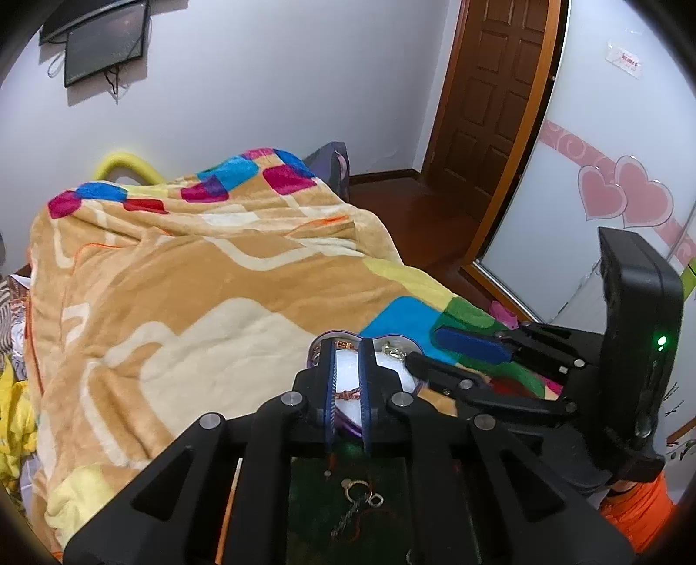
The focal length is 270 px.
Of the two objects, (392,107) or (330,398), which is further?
(392,107)

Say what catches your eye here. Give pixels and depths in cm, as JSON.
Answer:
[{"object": "wooden door", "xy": [487, 86], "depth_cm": 122.5}]

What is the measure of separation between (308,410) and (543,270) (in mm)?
1210

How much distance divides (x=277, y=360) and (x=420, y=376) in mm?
140

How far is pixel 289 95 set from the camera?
1120 millimetres

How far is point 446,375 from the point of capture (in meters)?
0.141

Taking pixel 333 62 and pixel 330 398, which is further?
pixel 333 62

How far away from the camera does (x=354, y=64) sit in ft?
3.810

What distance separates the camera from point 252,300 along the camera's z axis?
0.278 metres

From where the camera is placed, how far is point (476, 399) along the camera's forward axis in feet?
0.367

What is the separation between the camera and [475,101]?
1.356m

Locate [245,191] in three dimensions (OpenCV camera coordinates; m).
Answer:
(-0.248, -0.216, 0.591)

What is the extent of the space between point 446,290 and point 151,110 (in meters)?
1.326

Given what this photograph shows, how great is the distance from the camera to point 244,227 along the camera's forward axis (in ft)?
1.592

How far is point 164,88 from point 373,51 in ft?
3.793

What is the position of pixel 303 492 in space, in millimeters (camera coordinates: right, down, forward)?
(-33, 157, 150)

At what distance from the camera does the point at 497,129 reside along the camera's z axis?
133.3cm
